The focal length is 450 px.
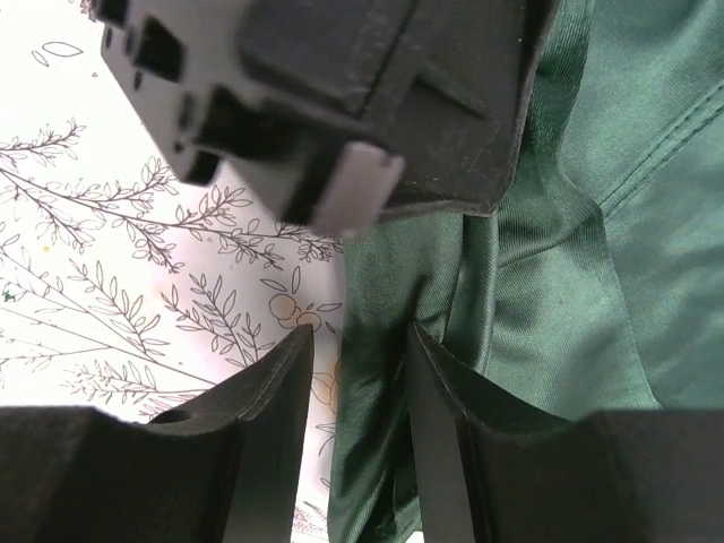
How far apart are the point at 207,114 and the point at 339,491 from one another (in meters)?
0.17

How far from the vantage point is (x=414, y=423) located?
0.394 feet

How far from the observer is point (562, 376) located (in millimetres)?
163

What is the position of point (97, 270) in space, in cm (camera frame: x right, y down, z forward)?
(-8.2, -0.2, 13.7)

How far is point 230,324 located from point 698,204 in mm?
161

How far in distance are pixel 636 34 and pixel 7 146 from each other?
176mm

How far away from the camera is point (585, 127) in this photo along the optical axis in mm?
132

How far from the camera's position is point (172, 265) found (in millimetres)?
138

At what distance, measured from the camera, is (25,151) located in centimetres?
12.1

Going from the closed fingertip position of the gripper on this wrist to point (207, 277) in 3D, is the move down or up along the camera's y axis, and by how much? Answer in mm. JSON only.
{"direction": "up", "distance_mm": 19}

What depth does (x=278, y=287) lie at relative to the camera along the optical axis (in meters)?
0.14

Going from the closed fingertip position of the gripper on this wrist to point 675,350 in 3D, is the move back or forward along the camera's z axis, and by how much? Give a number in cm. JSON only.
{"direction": "forward", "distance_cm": 2.1}

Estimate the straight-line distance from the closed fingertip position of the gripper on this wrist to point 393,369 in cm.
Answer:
1.9

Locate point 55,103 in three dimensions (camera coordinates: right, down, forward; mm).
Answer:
(-82, -46, 117)

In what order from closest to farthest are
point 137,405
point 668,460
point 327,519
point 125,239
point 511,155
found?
point 668,460
point 511,155
point 125,239
point 137,405
point 327,519

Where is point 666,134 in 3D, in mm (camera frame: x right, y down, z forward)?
(93, -44, 134)

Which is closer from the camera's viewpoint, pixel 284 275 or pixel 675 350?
pixel 284 275

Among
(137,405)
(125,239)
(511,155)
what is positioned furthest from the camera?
(137,405)

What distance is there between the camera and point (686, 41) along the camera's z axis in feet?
0.41

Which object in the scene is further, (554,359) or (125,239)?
(554,359)

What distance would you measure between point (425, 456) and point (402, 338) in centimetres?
5.5

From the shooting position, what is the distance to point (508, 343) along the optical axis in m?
0.15

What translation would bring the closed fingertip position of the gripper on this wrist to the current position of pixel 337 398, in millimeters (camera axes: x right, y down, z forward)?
(-8, 25, 13)

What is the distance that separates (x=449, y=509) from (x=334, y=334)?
0.09 metres

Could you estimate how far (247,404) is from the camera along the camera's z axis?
82 millimetres

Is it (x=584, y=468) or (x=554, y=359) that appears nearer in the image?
(x=584, y=468)
